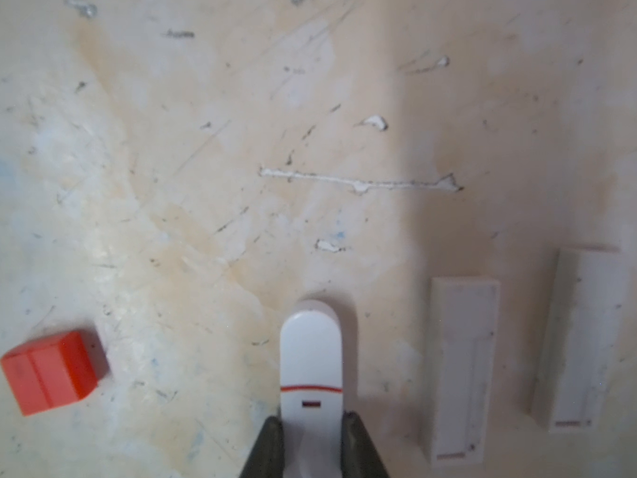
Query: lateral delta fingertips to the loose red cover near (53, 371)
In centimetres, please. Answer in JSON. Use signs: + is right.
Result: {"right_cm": -6.7}
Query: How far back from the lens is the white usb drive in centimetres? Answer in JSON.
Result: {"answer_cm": 8.6}
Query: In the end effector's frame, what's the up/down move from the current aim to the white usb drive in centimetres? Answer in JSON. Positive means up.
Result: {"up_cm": 2.4}
